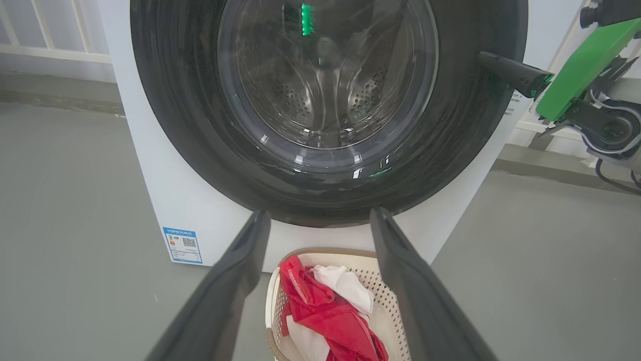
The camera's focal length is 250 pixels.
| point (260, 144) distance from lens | 43 centimetres |
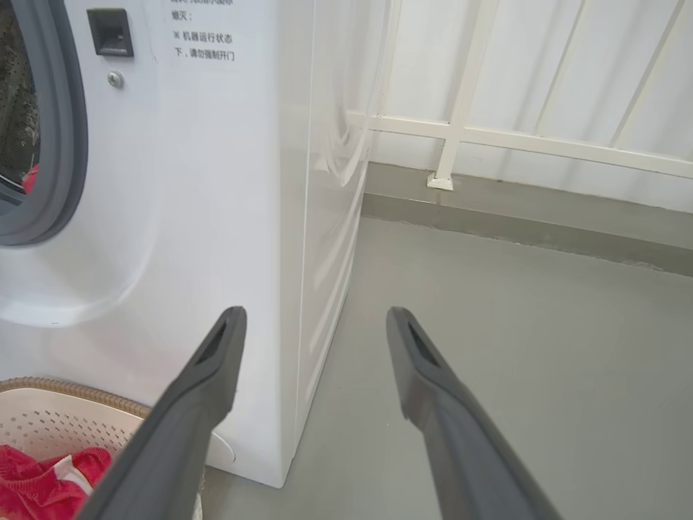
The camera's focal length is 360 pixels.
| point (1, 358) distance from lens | 38 centimetres |
